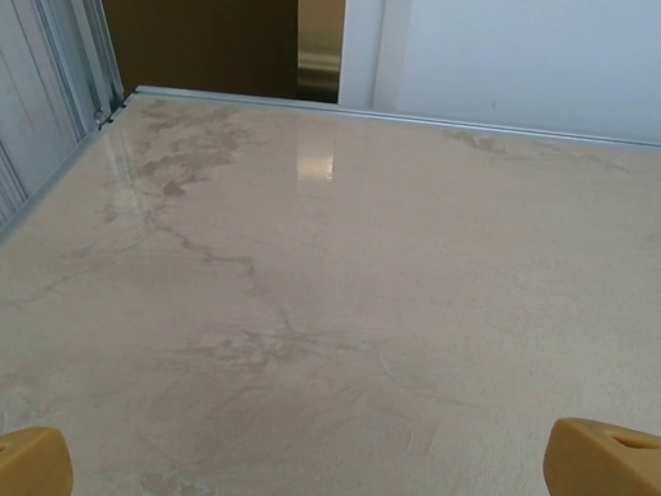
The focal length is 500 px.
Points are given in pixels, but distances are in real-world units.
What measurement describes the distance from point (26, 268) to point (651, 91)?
0.573 metres

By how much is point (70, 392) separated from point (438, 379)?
0.631 feet

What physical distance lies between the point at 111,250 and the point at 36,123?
191 mm

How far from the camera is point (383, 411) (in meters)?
0.249

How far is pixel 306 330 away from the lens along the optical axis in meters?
0.283

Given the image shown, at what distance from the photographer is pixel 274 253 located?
12.89 inches

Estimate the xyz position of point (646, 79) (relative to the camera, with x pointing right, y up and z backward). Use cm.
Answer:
(30.4, 16.2, -50.1)

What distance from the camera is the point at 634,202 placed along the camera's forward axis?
1.269 ft

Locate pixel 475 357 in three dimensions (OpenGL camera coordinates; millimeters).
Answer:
(79, -60, -276)

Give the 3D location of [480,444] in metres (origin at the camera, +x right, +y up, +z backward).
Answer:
(0.072, -0.094, -0.239)

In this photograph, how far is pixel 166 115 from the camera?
45.2 centimetres

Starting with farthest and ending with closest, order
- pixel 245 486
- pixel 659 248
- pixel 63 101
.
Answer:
1. pixel 63 101
2. pixel 659 248
3. pixel 245 486

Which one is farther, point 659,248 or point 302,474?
point 659,248

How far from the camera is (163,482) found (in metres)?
0.216

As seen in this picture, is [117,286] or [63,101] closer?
[117,286]

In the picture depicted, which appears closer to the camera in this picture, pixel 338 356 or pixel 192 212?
pixel 338 356

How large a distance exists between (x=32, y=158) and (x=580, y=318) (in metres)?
0.448

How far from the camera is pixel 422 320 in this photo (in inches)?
11.53

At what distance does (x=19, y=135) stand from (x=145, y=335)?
0.255 m

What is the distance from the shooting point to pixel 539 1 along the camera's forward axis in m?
0.469

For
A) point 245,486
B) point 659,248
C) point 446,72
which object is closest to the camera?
point 245,486

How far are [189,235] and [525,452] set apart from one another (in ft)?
0.782

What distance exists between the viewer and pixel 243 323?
0.284m
